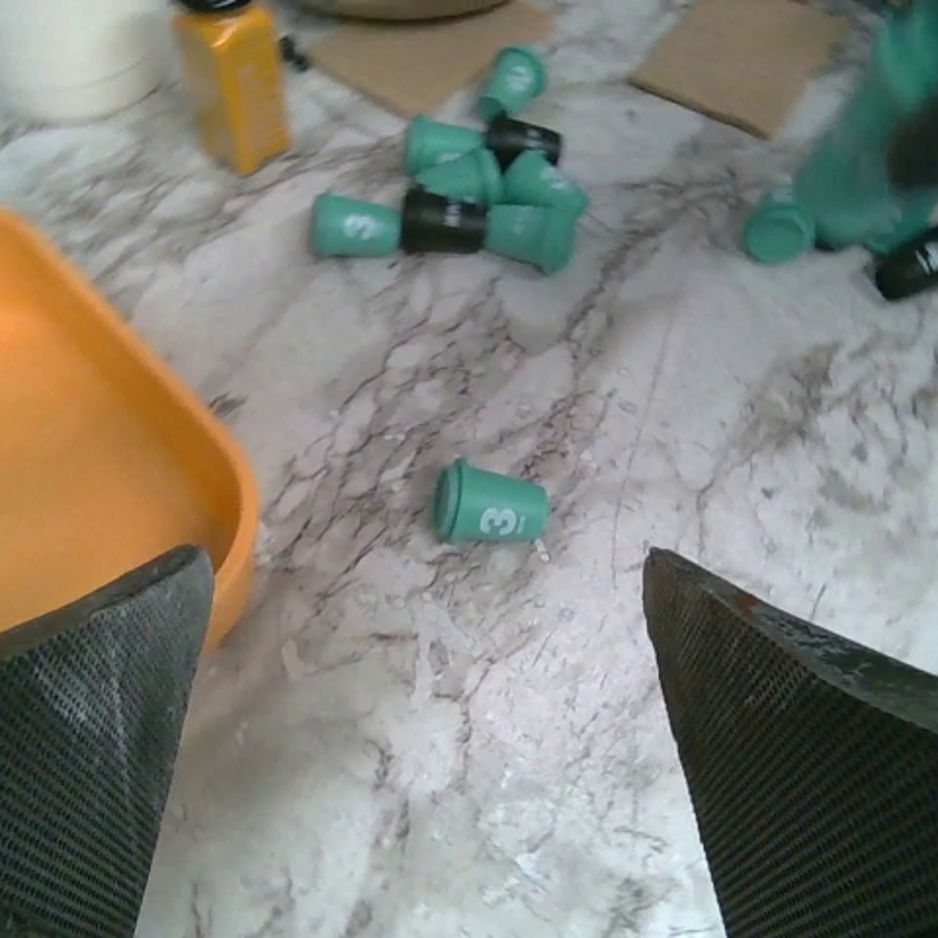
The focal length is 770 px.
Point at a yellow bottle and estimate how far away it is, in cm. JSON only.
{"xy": [229, 43], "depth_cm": 37.9}
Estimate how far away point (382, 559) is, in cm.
32.8
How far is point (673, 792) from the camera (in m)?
0.28
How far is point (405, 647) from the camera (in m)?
0.31
